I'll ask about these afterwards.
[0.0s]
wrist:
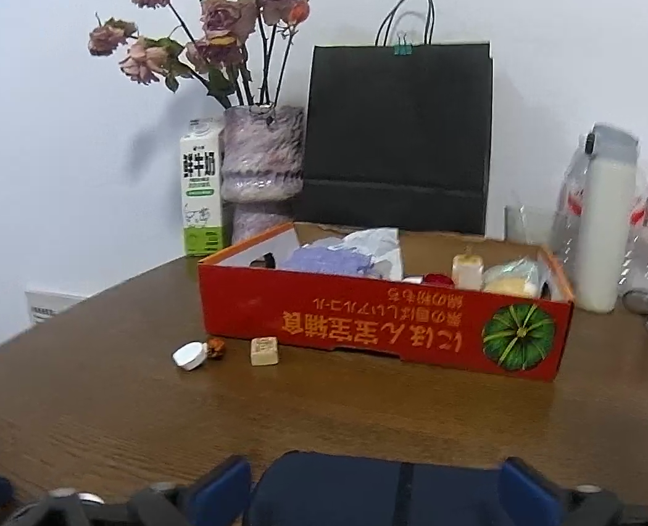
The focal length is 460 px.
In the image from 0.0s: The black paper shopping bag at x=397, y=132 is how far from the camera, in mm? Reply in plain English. Approximately 581 millimeters.
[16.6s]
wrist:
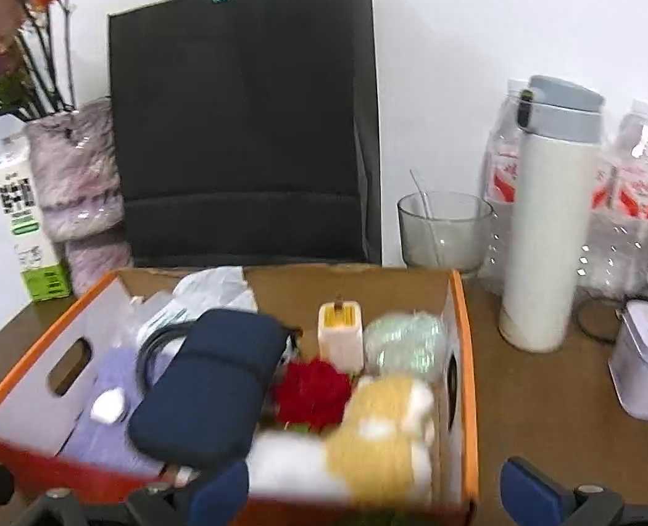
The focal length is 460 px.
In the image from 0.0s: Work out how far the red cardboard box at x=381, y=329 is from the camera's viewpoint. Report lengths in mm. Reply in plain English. Somewhere near 364 millimeters.
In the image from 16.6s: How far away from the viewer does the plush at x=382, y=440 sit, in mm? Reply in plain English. I'd say 222 millimeters.
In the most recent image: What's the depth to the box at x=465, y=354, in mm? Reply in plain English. 261 millimeters from the camera.
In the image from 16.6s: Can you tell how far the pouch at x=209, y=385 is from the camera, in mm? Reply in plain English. Its depth is about 251 millimeters.
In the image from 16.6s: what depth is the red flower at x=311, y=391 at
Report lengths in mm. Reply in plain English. It's about 308 millimeters away.
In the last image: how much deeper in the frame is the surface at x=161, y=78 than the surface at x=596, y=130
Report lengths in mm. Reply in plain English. The surface at x=161, y=78 sits 101 millimeters further back.
